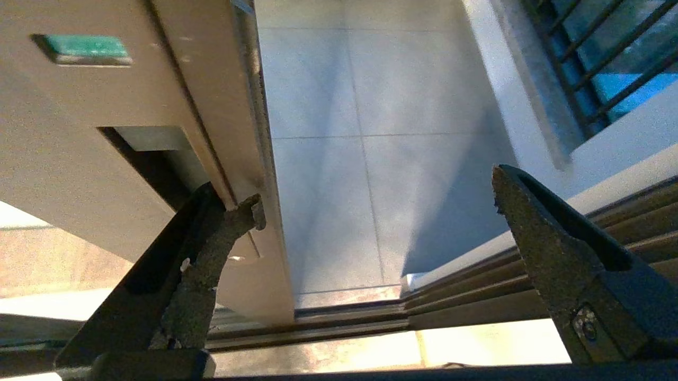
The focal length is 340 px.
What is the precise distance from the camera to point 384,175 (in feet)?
4.479

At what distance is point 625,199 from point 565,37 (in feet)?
3.718

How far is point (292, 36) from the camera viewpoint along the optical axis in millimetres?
1560

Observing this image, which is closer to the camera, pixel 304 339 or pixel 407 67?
pixel 304 339

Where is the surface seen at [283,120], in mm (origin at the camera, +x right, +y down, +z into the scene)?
(-235, -295, 1402)

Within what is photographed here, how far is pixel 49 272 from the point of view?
109.9cm

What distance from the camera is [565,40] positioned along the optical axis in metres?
1.216

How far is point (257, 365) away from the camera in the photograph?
40.80 inches

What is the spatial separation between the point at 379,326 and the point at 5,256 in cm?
125.4

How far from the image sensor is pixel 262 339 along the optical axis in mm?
1066

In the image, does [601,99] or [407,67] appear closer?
[601,99]

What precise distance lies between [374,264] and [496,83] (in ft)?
3.182

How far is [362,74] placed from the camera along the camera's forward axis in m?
1.525

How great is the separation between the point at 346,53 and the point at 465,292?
1.198 meters

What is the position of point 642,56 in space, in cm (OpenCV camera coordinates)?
(86.4, -38.8, 95.7)

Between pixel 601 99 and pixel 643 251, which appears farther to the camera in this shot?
pixel 601 99

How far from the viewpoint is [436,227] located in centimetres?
131.5

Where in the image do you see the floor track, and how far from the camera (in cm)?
(345,323), 113.4 cm
